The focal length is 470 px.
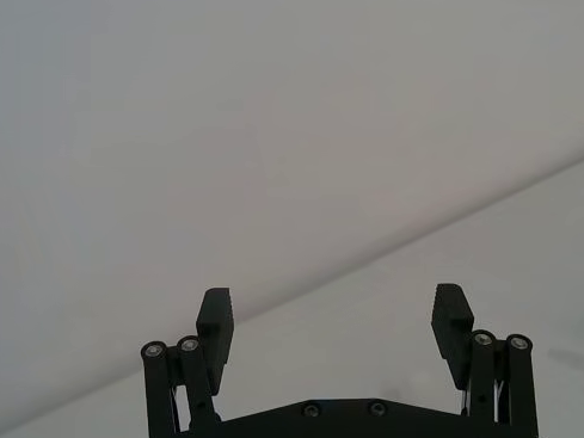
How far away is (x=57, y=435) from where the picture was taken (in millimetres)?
386

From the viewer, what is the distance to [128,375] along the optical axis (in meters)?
0.431

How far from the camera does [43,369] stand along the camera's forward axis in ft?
1.335

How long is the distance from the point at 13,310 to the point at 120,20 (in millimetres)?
234

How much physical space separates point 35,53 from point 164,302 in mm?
218

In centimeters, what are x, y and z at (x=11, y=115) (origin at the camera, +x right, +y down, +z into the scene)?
(-18.4, -6.8, 32.2)

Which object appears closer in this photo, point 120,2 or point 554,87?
point 120,2

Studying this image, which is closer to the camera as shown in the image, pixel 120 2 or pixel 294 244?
pixel 120 2

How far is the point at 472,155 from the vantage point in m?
0.496

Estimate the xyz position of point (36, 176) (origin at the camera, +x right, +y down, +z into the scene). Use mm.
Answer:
(-180, -30, 343)

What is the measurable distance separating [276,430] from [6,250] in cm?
32.2

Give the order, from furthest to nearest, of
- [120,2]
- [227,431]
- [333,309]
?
1. [333,309]
2. [120,2]
3. [227,431]

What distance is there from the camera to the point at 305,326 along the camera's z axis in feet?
1.400

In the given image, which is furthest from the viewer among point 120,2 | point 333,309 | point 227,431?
point 333,309

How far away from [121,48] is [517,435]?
324 mm

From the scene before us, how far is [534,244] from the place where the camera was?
0.428 meters

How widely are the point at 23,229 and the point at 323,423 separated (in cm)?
32.1

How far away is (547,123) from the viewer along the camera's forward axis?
0.513 m

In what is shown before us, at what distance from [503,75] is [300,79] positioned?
8.62 inches

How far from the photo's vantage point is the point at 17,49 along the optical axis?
1.006ft

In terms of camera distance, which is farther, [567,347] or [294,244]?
[294,244]

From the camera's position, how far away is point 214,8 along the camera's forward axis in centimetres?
33.5

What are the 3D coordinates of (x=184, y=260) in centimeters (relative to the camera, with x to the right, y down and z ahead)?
(-9.3, 3.7, 41.6)
